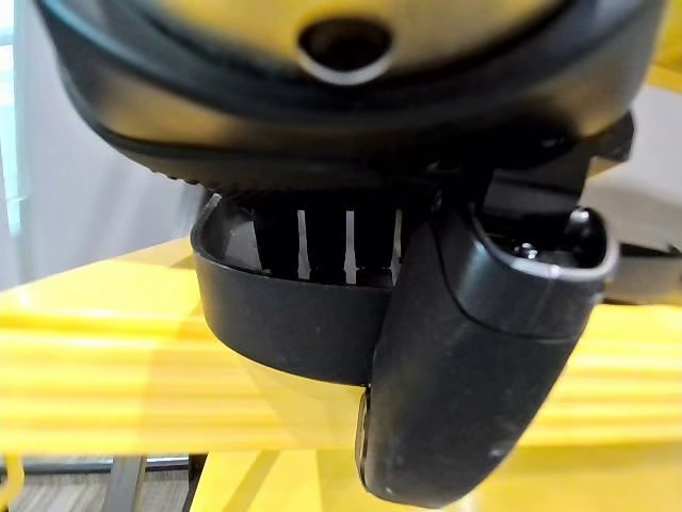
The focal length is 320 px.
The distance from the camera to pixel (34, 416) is 111 mm.
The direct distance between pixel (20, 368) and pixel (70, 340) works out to 18 mm.
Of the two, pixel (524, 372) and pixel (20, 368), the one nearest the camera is pixel (524, 372).
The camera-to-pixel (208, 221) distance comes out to 110 mm.
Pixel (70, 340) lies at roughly 112 mm from the camera.
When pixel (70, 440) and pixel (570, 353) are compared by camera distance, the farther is pixel (70, 440).
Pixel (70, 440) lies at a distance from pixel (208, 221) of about 93 mm.
